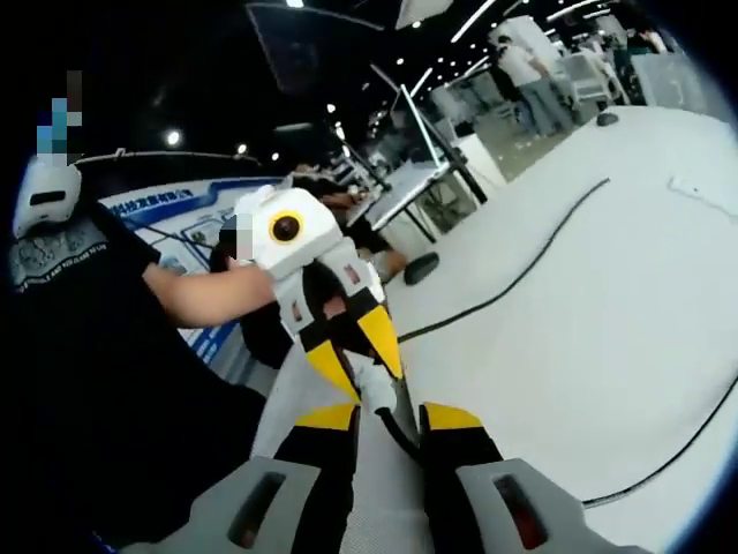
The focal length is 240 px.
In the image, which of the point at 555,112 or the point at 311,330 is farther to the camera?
the point at 555,112

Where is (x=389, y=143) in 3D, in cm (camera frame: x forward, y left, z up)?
(418.1, -18.0, 278.3)

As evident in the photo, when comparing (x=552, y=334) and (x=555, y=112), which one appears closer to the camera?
(x=552, y=334)

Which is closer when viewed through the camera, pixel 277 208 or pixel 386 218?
pixel 277 208

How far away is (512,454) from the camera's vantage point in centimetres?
16.8

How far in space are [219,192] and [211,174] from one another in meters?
0.298

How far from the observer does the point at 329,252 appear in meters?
0.210

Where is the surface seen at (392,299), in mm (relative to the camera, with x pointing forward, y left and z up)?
(584, -30, -31)

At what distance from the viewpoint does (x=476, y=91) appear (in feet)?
11.159

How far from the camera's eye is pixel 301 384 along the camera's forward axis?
0.315 metres

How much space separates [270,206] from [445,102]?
5.283 meters

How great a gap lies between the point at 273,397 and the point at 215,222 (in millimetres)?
2371

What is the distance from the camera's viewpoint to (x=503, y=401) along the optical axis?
22.2 cm

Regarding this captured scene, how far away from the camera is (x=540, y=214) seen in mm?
395

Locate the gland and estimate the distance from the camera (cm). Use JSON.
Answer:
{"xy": [377, 394], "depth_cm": 12.6}

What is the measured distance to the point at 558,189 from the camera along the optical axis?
39.2 cm

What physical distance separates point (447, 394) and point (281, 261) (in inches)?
9.88

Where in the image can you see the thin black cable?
[398, 439]

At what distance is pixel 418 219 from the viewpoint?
1732 mm
